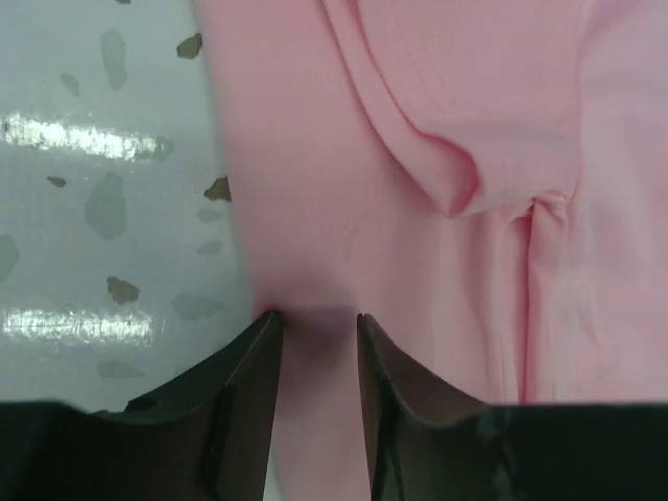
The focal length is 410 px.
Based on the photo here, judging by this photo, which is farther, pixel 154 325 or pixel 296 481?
pixel 296 481

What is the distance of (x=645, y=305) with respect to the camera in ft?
0.61

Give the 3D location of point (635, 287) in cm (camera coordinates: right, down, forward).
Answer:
(13.5, 1.5, 18.5)

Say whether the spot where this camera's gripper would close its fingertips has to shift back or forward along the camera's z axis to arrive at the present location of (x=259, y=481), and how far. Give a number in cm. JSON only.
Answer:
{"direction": "back", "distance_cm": 4.4}

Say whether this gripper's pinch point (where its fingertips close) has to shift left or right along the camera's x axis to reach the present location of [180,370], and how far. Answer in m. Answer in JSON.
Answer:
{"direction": "left", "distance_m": 0.050}

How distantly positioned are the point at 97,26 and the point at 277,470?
0.17m

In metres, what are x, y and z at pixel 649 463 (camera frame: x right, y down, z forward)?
(0.024, 0.016, 0.031)

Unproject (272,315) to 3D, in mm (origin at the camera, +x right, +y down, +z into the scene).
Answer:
(-23, 21, 137)

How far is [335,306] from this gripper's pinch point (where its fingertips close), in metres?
0.01

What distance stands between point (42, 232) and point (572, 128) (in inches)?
7.70

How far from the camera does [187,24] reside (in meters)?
0.13

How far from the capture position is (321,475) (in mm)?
171

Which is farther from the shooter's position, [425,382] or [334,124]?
[334,124]

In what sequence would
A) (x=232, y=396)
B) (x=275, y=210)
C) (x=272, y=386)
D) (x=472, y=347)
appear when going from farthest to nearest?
(x=472, y=347), (x=275, y=210), (x=272, y=386), (x=232, y=396)

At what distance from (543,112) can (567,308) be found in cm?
8.3

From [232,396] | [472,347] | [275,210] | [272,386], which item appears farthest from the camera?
[472,347]

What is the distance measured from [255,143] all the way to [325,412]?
4.25 inches

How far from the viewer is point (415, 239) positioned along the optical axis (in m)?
0.16

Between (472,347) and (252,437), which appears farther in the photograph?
(472,347)

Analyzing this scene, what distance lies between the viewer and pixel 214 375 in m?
0.09

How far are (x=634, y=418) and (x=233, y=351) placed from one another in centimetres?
8.7

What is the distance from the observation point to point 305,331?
157mm

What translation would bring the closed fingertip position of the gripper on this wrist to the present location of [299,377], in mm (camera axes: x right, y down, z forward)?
(-8, 24, 12)

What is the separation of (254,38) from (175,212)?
0.211ft

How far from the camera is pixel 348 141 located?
15.1 cm

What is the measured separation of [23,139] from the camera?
12.3cm

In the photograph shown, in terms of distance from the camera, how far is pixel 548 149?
0.501ft
